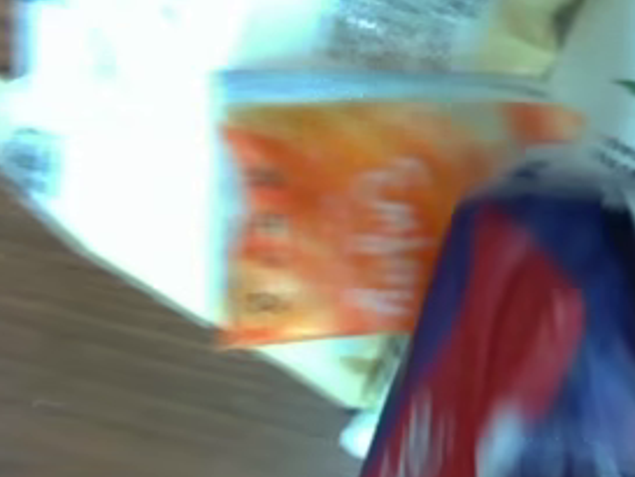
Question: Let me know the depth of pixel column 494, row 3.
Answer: 16.8 cm

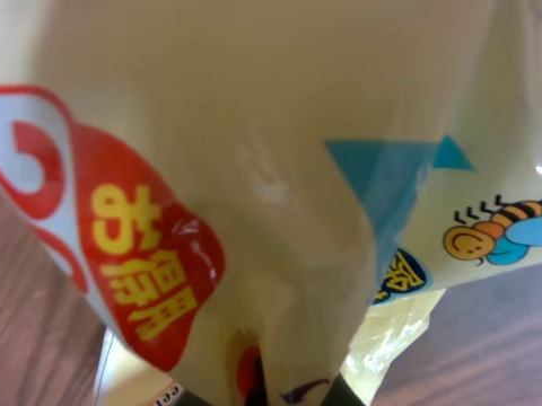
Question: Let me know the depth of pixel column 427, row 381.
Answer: 13.0 cm

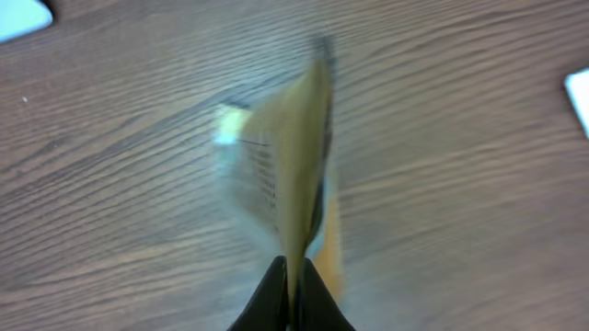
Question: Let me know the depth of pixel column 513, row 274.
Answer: 31.8 cm

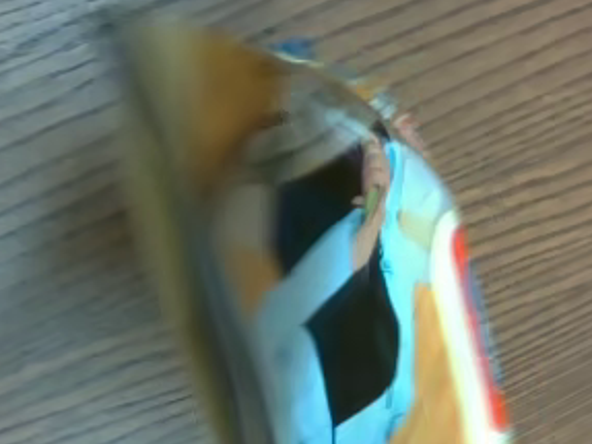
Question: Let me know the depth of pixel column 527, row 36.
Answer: 31.1 cm

